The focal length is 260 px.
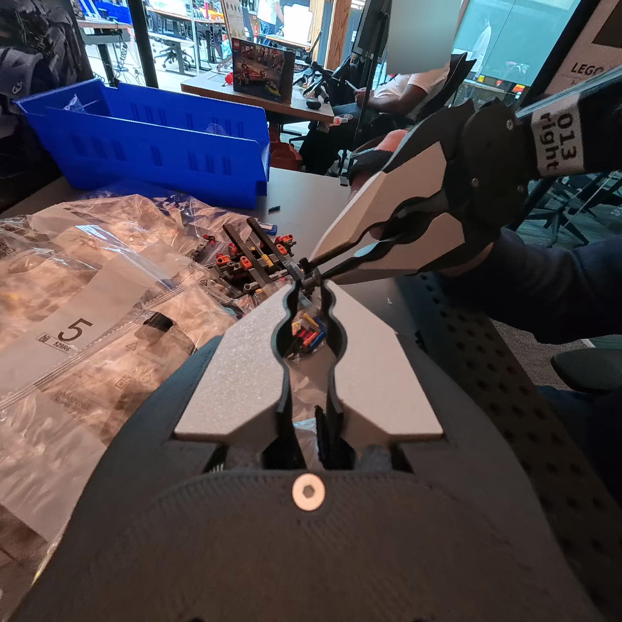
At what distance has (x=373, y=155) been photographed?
173 millimetres

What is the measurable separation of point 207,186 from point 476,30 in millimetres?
4584

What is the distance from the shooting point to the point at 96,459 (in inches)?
5.88

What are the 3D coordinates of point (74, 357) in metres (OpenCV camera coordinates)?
(-0.162, 0.032, 0.178)

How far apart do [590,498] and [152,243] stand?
418 millimetres

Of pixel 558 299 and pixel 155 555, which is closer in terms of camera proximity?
pixel 155 555

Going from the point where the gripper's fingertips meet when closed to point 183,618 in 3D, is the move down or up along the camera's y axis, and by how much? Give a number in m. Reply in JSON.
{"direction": "down", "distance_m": 0.058}

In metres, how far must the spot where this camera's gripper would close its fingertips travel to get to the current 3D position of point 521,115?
0.173

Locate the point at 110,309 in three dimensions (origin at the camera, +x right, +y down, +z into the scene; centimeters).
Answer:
(-16.0, -0.1, 20.8)

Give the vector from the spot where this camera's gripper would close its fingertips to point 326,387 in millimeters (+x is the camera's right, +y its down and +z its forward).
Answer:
(14, 84, 82)

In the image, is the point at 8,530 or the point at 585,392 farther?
the point at 585,392

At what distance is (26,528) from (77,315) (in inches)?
5.18

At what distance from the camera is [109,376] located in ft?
0.576

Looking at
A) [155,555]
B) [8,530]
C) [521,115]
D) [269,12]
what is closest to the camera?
[155,555]

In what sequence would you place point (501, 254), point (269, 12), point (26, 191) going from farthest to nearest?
point (269, 12)
point (26, 191)
point (501, 254)

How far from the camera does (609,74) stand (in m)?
0.124

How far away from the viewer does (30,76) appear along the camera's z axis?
34.0 centimetres

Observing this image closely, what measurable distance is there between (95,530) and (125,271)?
0.224 m

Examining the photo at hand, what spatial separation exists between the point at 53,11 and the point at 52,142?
0.204 m

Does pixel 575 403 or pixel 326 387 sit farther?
pixel 575 403

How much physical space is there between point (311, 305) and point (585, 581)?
0.867ft

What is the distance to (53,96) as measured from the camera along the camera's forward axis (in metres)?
0.350

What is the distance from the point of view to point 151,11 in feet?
13.172

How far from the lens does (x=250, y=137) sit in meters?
0.515

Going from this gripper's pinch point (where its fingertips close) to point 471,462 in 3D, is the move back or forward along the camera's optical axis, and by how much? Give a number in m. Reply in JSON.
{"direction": "back", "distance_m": 0.094}

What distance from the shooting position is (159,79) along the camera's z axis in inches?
154.63

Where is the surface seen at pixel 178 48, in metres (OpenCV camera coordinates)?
(-2.166, -4.292, 4.271)
